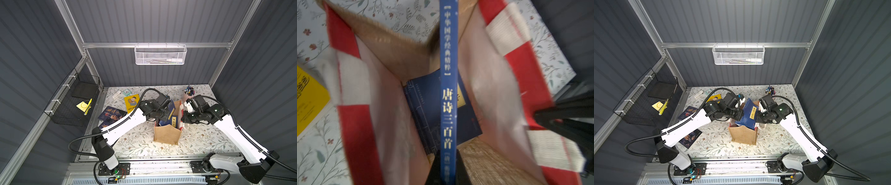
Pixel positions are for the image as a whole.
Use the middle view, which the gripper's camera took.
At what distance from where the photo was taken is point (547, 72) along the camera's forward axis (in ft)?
1.342

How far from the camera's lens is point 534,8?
1.426 ft

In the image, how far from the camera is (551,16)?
42.0 centimetres

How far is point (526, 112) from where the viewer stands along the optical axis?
0.382 feet

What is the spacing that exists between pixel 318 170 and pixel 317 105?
0.472 feet

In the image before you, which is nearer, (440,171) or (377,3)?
(440,171)

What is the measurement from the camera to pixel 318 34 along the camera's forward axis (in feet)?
0.955

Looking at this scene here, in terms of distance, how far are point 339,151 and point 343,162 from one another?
0.029 meters

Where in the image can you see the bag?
(401, 52)

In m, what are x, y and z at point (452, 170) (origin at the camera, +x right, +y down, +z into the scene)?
(0.004, 0.043, 0.064)

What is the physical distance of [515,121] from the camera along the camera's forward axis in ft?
0.457

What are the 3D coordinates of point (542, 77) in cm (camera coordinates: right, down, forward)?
(9.2, -1.4, 10.3)

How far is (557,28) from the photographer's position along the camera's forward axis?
41.9 cm

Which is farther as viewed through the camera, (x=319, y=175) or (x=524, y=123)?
(x=319, y=175)

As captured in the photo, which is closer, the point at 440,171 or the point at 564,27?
the point at 440,171

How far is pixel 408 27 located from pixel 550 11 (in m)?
0.529

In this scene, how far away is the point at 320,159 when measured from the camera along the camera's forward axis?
26.1 centimetres

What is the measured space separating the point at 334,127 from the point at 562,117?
16.56 inches
